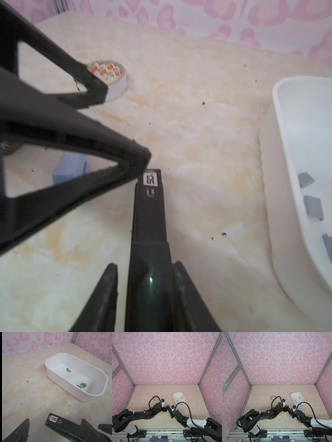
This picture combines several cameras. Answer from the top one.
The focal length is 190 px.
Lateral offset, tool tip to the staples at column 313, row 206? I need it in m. 0.177 meters right
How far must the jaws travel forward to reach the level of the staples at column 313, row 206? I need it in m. Around 0.089 meters
